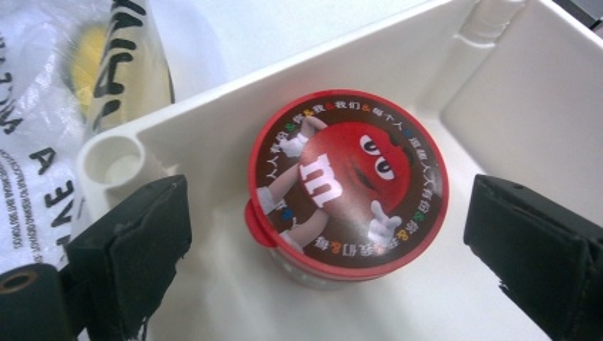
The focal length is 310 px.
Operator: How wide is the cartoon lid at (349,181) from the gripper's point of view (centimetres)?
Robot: 6.2 cm
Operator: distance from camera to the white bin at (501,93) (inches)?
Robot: 6.4 in
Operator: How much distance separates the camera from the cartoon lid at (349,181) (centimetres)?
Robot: 9.4 cm
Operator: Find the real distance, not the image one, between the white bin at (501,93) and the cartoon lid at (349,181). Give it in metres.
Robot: 0.122 m
